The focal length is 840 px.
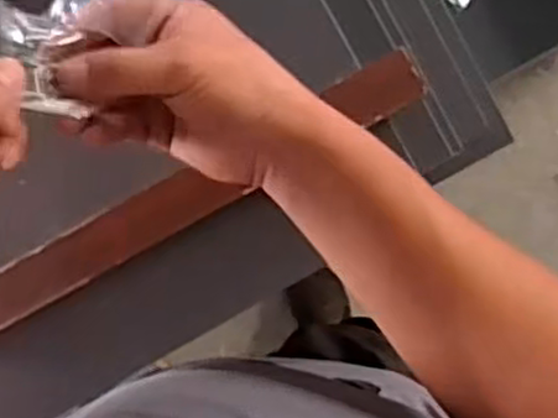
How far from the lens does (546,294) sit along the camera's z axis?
0.41m

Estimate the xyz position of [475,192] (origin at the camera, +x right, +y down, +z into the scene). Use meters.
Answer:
(0.329, -0.026, 1.402)

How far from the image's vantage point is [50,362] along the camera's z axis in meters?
0.56

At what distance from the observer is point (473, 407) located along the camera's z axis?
419mm

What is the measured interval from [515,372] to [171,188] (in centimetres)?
24.3

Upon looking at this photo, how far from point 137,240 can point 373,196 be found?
17.9 centimetres

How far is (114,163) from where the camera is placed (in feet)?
1.97

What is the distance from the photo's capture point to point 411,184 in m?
0.43

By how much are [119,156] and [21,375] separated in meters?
0.17

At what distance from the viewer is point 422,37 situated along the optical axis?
25.66 inches

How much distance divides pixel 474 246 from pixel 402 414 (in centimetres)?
13.1

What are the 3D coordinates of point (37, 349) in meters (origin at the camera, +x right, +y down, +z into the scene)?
(-0.159, 0.093, 0.553)

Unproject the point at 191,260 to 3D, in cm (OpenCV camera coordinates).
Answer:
(-5.9, 3.5, 56.1)

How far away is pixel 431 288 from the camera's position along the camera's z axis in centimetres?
41.8

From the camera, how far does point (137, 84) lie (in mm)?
424

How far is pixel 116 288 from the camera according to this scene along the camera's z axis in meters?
0.55
